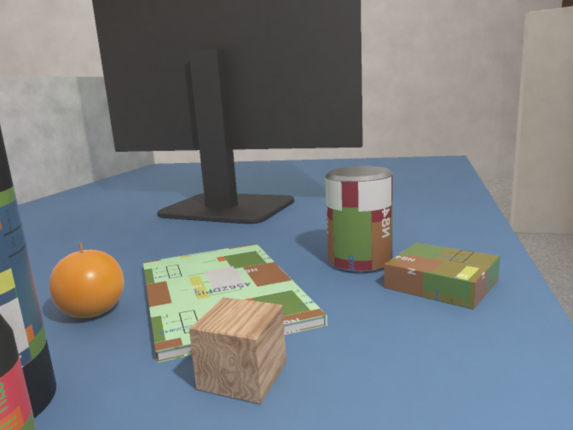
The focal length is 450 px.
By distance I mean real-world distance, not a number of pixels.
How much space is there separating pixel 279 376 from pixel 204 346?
6.4 cm

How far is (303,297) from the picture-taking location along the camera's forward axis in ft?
1.420

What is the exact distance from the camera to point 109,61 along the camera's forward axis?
2.782ft

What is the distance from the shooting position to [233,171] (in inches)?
31.30

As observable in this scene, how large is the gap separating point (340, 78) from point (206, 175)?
0.284 meters

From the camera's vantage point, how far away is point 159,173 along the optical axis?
1302 mm

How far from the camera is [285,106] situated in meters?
0.734

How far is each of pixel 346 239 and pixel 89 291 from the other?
0.885 ft

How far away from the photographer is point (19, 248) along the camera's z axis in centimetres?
28.2

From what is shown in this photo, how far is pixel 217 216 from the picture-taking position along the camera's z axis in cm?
74.8

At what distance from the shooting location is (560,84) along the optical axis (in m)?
2.482

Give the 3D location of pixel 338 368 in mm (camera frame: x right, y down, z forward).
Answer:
(38, 114, 338)

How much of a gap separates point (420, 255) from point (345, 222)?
0.275 feet

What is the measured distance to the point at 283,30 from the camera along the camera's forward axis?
702 millimetres

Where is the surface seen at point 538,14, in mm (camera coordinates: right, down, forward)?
(1292, -1034, 2424)

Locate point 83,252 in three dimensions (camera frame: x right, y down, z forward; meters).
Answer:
(-0.201, 0.037, 0.428)
